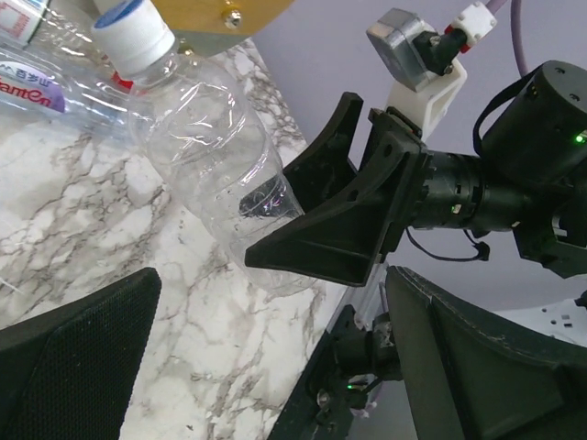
By how much should the gripper move forward to bring its tips level with the label @ (10, 78)? Write numbers in words.
Twenty-one centimetres
Where does the label @ (10, 78) sit, left or right, with respect to the gripper?
Left
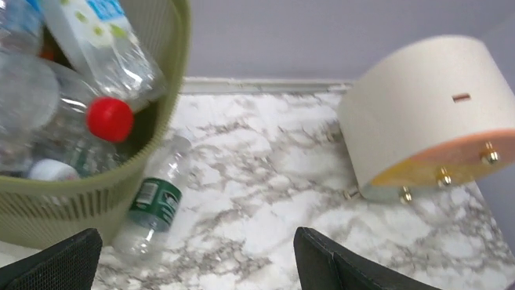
By how much should the gripper move forward to bring its tips level with the green label @ (157, 197)? Write numbers in words.
Twenty-one centimetres
Where does the green label @ (157, 197) sit, left or right, with respect to the gripper?
Left
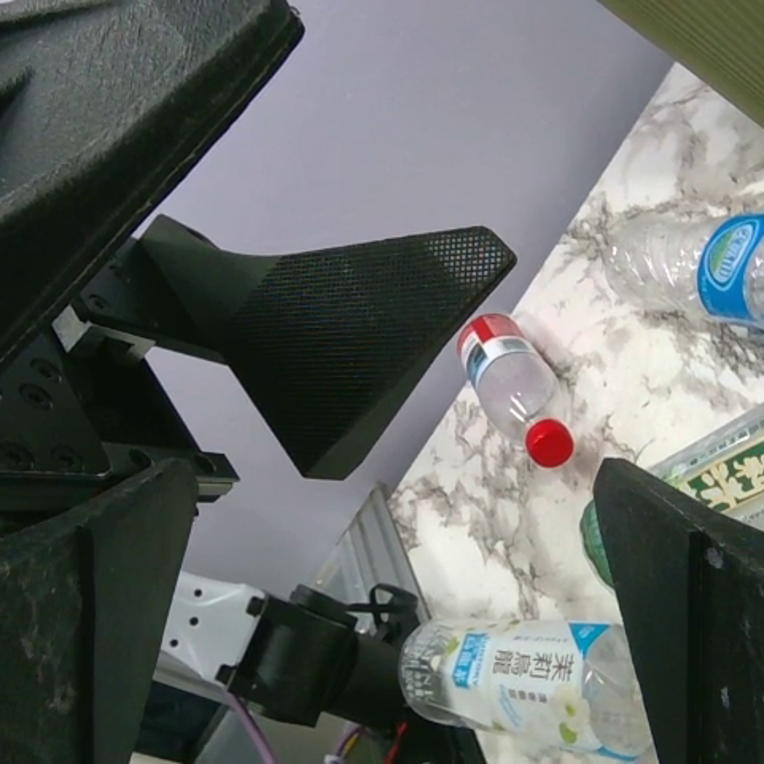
By how much should the gripper move forward to bring its tips level with the blue label @ (473, 643)? Write numbers in words.
Six centimetres
Where does the blue label @ (473, 643) sit, left or right, with respect to the gripper?
Right
